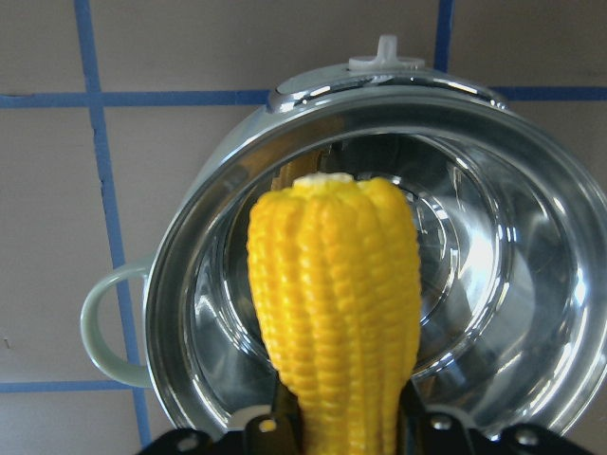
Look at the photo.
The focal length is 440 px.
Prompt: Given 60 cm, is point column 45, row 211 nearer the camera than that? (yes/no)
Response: yes

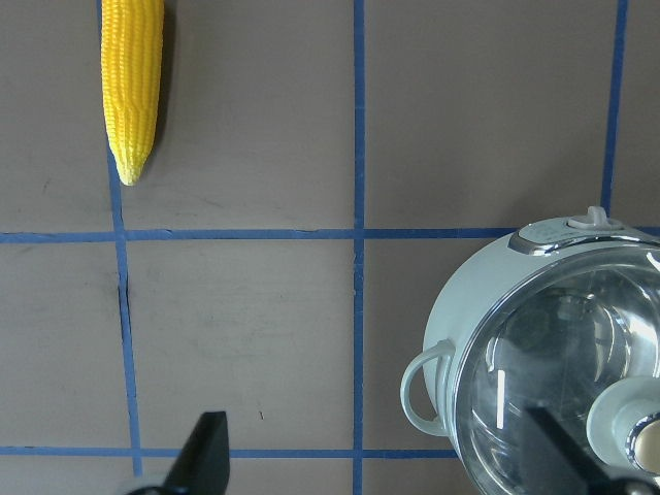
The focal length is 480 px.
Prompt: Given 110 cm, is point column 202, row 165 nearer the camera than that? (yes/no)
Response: yes

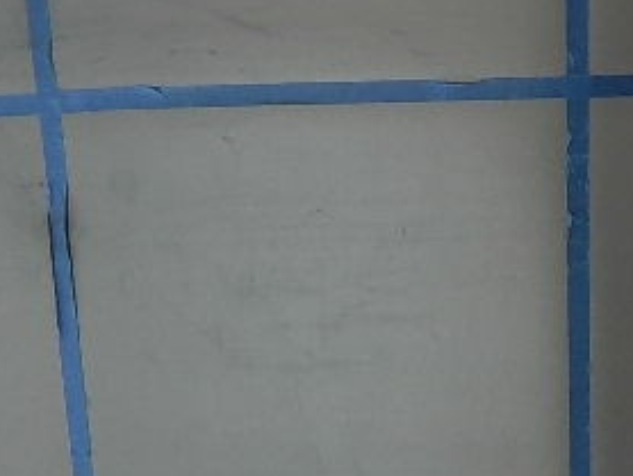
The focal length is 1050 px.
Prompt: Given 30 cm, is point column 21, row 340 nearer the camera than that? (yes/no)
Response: no

